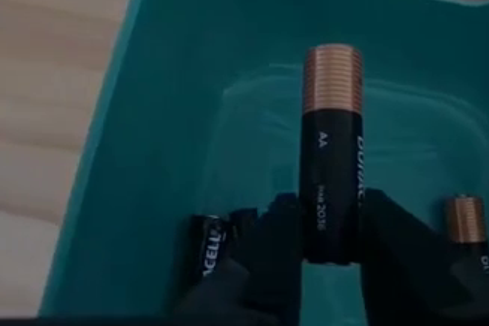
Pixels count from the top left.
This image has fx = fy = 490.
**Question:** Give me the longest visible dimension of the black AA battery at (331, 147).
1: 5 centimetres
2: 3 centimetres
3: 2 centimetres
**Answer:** 1

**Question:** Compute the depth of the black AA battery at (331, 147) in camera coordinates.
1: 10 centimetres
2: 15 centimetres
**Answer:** 1

